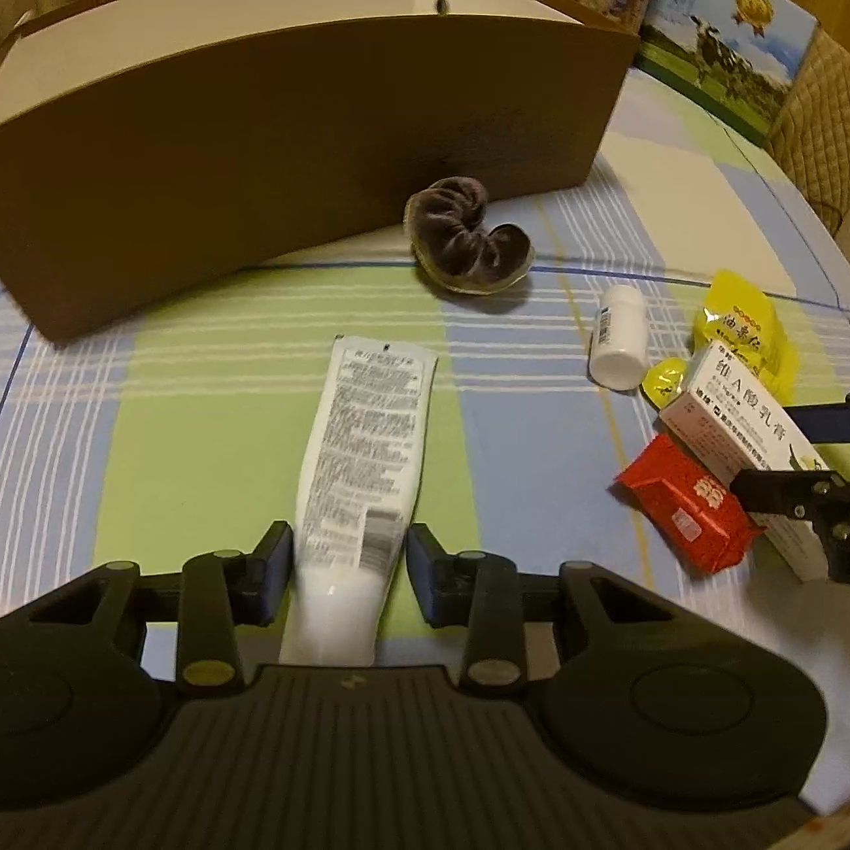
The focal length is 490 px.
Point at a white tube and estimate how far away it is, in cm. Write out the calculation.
Position in the image: (362, 464)
Edges: (297, 496), (411, 512)
Apparent size = √((411 - 297)² + (512 - 496)²) = 115 px
Real size ≈ 3.8 cm
Distance from the camera = focal length · real size / apparent size = 490 · 3.8 / 115 = 16.2 cm
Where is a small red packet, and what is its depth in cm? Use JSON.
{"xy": [692, 509], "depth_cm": 14.8}
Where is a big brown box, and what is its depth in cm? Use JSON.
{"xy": [162, 175], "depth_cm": 16.4}
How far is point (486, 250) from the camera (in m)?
0.203
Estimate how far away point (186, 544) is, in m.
0.170
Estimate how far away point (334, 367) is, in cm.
19.6
